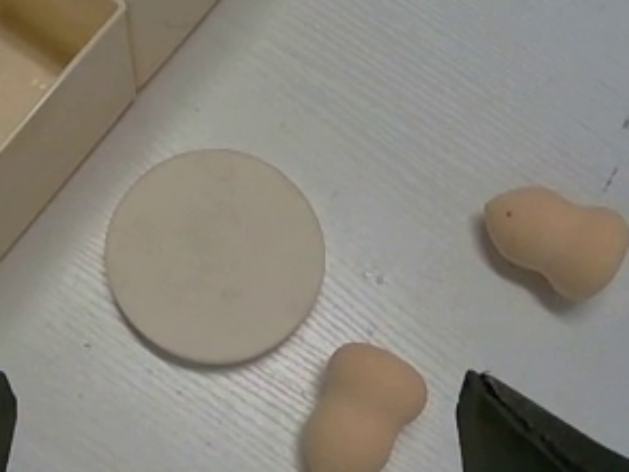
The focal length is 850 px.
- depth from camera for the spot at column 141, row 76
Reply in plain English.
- Seen from the camera, the spot at column 141, row 76 lies at a depth of 13.9 inches.
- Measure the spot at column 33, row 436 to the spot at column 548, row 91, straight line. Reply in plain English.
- The real-world distance between the spot at column 33, row 436 and the spot at column 548, row 91 is approximately 10.5 inches.
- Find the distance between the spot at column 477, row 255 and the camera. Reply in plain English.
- The camera depth at the spot at column 477, row 255 is 14.3 inches.
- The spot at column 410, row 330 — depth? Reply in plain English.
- Looking through the camera, the spot at column 410, row 330 is about 13.8 inches away.
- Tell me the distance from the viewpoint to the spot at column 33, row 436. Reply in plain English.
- Seen from the camera, the spot at column 33, row 436 lies at a depth of 12.5 inches.
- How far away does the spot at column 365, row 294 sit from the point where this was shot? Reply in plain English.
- The range from the camera to the spot at column 365, row 294 is 13.8 inches.
